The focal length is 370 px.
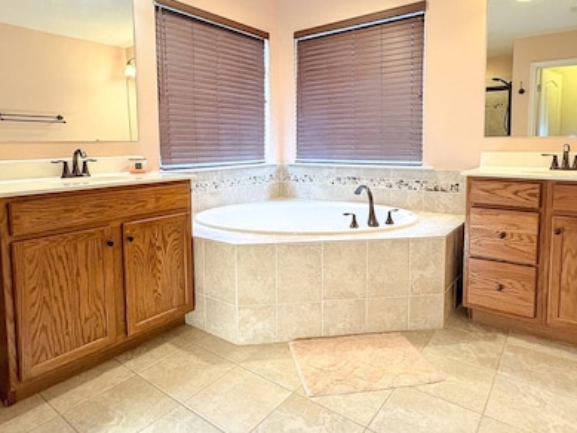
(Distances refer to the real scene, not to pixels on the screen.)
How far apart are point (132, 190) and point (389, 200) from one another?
1.85 metres

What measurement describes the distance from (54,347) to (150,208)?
28.1 inches

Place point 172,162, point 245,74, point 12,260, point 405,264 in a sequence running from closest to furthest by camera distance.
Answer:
point 12,260
point 405,264
point 172,162
point 245,74

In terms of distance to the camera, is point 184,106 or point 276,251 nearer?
point 276,251

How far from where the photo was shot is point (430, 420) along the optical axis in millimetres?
1504

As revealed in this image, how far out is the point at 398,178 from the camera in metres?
2.78

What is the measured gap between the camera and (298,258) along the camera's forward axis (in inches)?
78.2

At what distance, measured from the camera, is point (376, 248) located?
2.03 meters

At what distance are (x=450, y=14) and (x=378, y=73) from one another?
2.01ft

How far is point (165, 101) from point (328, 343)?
1804 millimetres

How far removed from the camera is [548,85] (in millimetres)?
2192

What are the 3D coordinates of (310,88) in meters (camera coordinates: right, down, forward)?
(0.19, -1.13, 3.11)

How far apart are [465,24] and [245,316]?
2296 mm

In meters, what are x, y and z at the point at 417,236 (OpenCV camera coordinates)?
(0.70, 0.09, 2.06)

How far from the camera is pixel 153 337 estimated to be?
2105 mm

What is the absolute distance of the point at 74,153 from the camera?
1938mm

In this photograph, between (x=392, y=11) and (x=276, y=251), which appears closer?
(x=276, y=251)

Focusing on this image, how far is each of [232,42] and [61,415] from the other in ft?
8.41

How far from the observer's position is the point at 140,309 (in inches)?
75.2

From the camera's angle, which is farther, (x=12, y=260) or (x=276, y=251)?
(x=276, y=251)

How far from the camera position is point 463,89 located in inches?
96.0

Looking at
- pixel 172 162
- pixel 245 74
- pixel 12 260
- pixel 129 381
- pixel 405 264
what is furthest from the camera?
pixel 245 74

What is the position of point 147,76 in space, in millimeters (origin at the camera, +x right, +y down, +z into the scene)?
(-899, -900, 2244)
